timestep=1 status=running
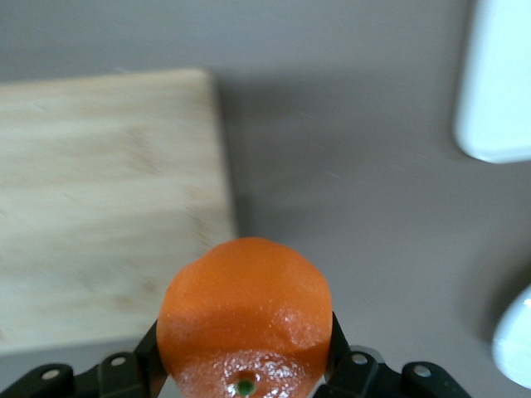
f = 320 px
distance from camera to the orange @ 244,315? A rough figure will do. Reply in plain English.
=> The orange @ 244,315 appears at a camera distance of 11cm.
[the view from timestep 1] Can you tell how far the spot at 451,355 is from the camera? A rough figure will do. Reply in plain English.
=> The range from the camera to the spot at 451,355 is 39cm.
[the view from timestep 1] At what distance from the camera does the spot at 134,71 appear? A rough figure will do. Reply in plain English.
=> Seen from the camera, the spot at 134,71 lies at a depth of 22cm.
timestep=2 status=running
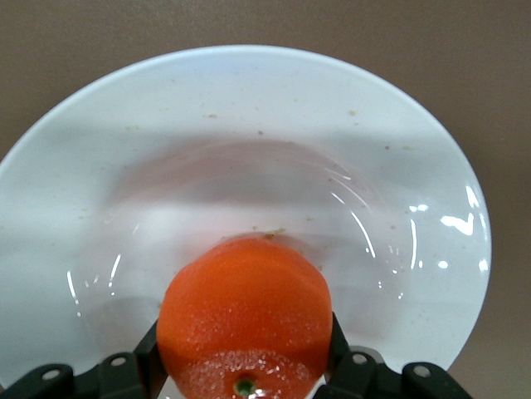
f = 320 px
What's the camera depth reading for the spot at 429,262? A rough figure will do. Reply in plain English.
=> The image puts the spot at 429,262 at a depth of 15cm.
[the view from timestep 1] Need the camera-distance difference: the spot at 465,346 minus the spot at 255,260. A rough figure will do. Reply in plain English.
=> Compared with the spot at 255,260, the spot at 465,346 is farther from the lens by 26cm.
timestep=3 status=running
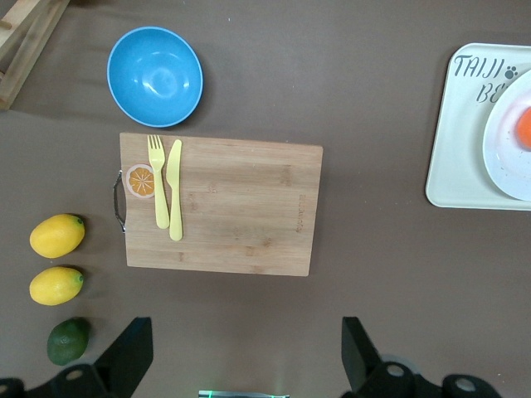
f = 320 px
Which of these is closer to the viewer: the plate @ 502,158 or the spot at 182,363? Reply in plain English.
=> Comparing how far the plate @ 502,158 and the spot at 182,363 are from the camera, the nearer is the plate @ 502,158.
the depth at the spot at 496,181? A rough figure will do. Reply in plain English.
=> In camera coordinates, the spot at 496,181 has a depth of 56cm.
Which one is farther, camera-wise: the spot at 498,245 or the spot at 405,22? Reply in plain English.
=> Comparing how far the spot at 498,245 and the spot at 405,22 are from the camera, the farther is the spot at 498,245.
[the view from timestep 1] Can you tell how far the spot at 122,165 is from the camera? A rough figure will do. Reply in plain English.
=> The spot at 122,165 lies at roughly 24cm from the camera.
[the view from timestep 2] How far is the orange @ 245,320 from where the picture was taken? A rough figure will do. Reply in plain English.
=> From where the picture was taken, the orange @ 245,320 is about 11cm away.
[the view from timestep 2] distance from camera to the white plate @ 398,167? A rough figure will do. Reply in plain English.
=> From where the picture was taken, the white plate @ 398,167 is about 13cm away.
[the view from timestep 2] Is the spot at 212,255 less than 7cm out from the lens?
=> No.
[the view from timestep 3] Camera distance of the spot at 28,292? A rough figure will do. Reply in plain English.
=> Along the camera's viewing axis, the spot at 28,292 is 59cm out.
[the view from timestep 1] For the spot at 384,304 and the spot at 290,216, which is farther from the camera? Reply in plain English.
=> Of the spot at 384,304 and the spot at 290,216, the more distant from the viewpoint is the spot at 384,304.
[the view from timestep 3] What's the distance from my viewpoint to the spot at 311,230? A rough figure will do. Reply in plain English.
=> Along the camera's viewing axis, the spot at 311,230 is 56cm out.
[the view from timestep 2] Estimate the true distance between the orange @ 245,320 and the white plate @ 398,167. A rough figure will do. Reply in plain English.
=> A straight line from the orange @ 245,320 to the white plate @ 398,167 would be 9cm long.
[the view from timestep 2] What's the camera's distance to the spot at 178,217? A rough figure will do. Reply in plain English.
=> The camera sees the spot at 178,217 at a depth of 15cm.
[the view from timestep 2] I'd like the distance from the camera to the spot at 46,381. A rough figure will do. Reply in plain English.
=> The spot at 46,381 sits 10cm from the camera.
